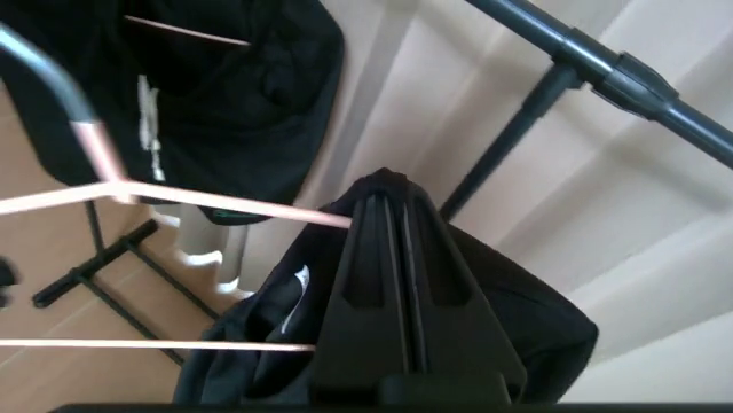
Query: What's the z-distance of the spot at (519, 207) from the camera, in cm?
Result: 57.3
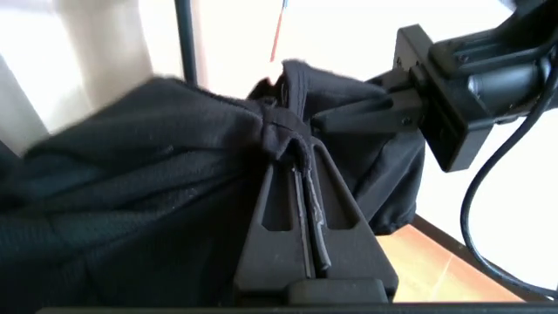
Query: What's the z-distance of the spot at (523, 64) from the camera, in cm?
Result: 24.2
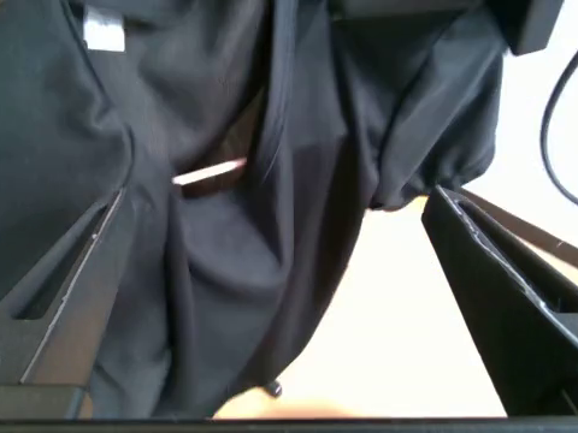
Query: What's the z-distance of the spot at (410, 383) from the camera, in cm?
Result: 114.5
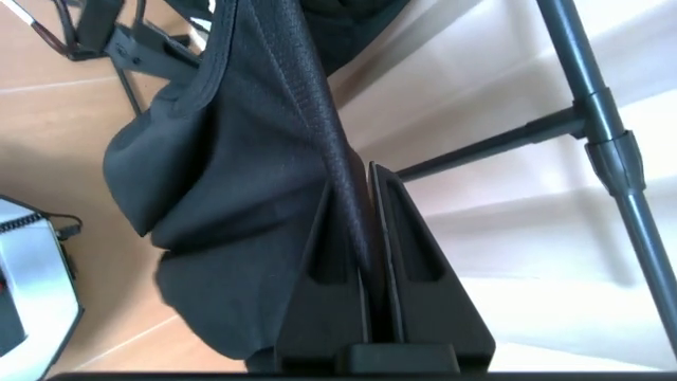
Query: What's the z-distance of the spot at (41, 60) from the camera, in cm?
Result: 100.8
